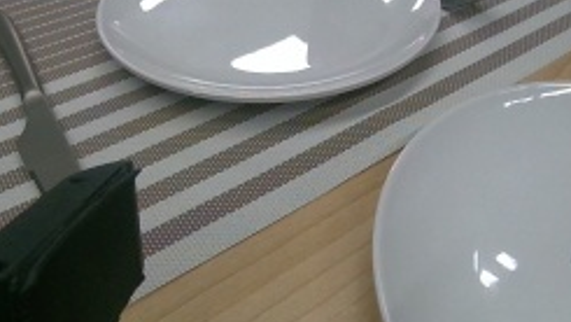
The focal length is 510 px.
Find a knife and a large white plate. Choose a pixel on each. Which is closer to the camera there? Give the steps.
Knife: at (47, 152), depth ≈ 22.6 cm
Large white plate: at (276, 15), depth ≈ 31.5 cm
Comparison: 22.6 < 31.5
Closer to the camera: knife
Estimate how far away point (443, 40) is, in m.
0.30
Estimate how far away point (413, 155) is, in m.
0.20
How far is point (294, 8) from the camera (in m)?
0.32
